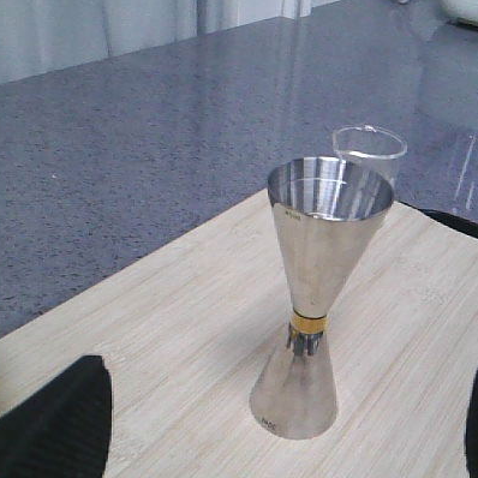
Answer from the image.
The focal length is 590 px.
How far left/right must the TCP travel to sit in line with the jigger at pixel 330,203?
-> right by 1.6 cm
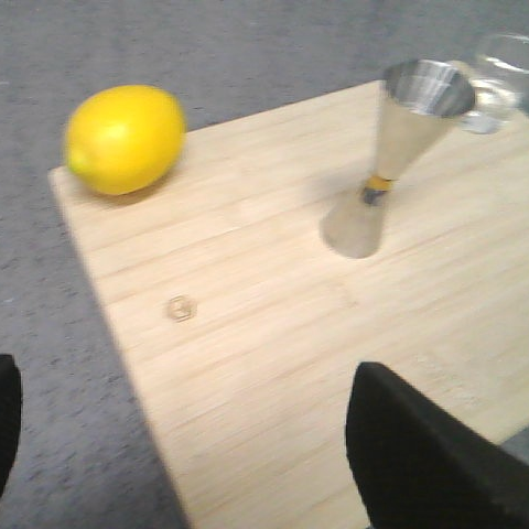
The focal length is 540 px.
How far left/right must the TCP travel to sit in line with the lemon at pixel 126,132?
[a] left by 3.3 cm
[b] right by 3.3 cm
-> [a] left by 3.3 cm
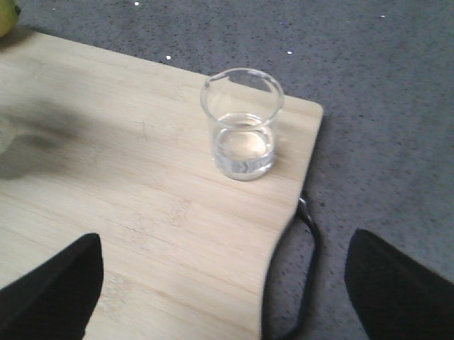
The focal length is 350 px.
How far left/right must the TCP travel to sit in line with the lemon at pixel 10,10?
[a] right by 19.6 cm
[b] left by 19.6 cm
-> [b] left by 19.6 cm
